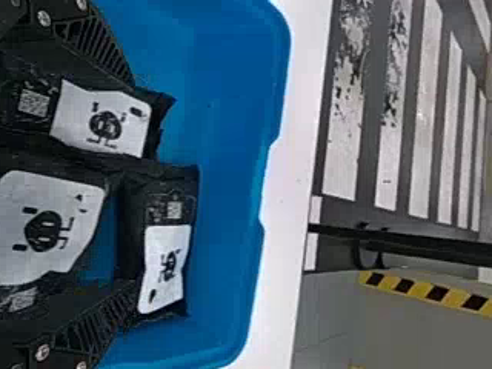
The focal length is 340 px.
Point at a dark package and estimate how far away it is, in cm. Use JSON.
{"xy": [157, 196], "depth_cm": 26.2}
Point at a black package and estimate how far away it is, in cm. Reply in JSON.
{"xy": [42, 196], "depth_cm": 19.1}
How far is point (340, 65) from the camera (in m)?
2.008
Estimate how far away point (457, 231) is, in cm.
417.1
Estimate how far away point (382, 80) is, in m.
2.454
